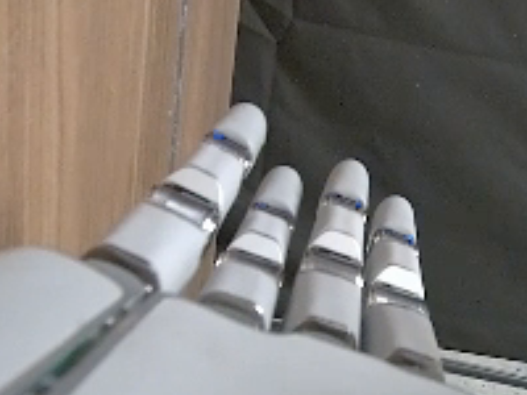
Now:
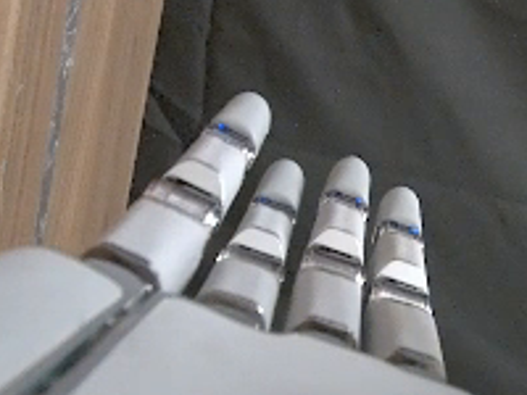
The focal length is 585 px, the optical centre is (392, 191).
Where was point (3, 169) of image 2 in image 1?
[155, 12]
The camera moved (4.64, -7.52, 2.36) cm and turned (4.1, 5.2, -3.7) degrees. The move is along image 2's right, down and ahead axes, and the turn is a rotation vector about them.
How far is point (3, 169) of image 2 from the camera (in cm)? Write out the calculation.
Match in image 1: (155, 12)
Lens distortion: small, but non-square pixels can throw off triangulation
Estimated depth ≈ 32.9 cm
